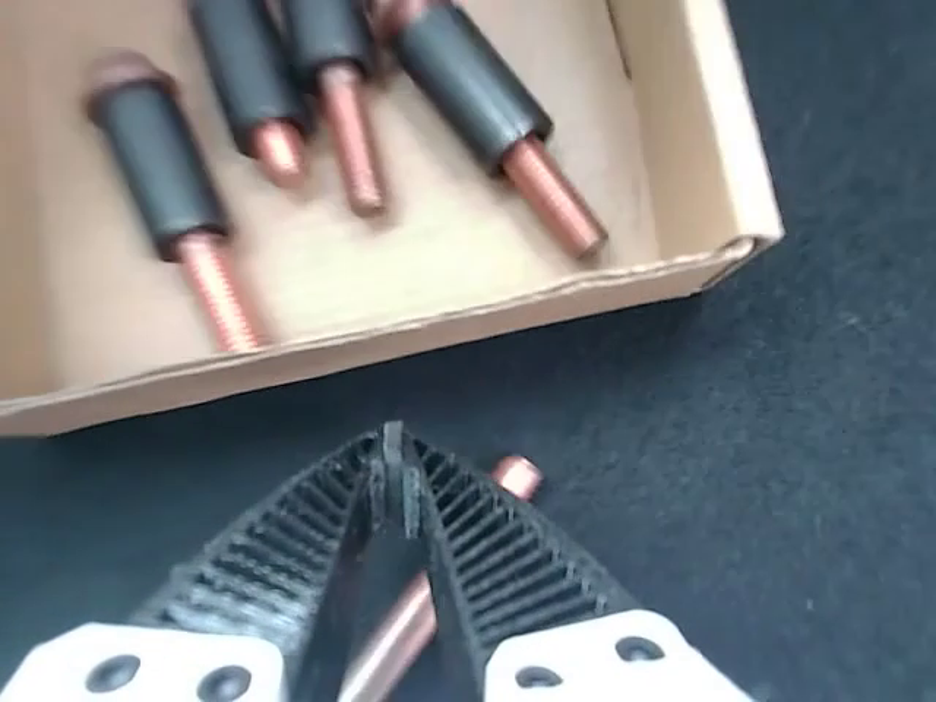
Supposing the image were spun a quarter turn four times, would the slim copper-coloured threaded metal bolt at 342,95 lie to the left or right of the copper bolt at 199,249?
Right

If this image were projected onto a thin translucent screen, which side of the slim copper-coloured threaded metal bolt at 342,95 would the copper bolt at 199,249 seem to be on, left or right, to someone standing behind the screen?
Right

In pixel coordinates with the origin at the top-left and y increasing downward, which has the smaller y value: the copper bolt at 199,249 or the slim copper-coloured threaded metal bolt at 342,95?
The slim copper-coloured threaded metal bolt

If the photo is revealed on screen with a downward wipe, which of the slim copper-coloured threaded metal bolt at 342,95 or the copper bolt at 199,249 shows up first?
The slim copper-coloured threaded metal bolt

